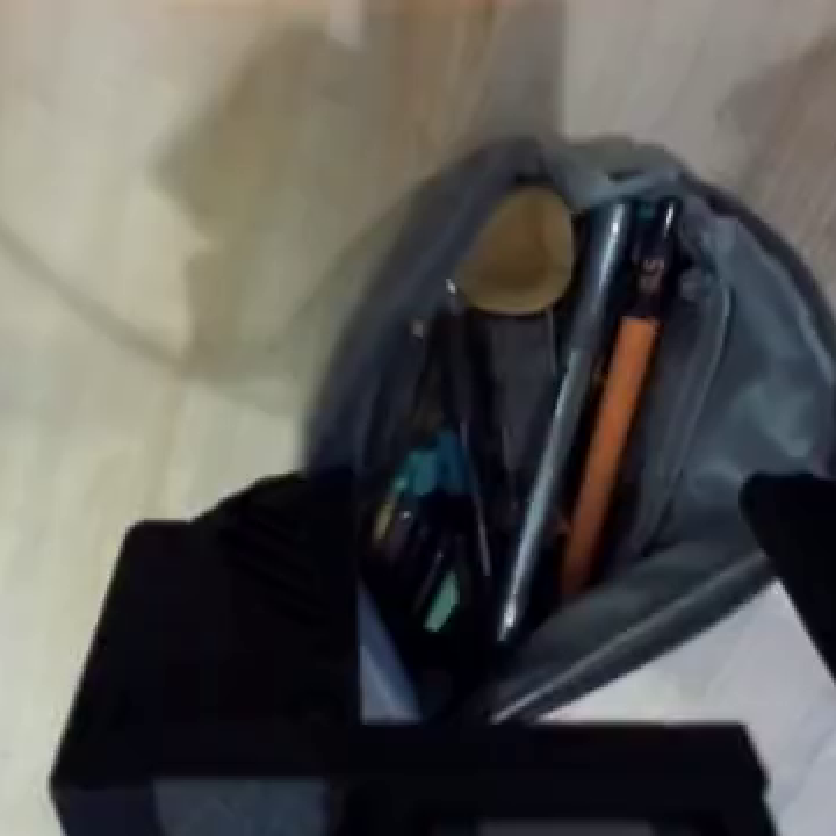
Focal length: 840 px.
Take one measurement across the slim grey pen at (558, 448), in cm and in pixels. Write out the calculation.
Physical size ≈ 13.8 cm
Opposite edges: (515, 635), (615, 205)
Size in pixels = √((615 - 515)² + (635 - 205)²) = 441 px
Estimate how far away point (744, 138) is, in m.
0.264
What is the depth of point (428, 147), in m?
0.264
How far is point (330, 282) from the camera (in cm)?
28.2
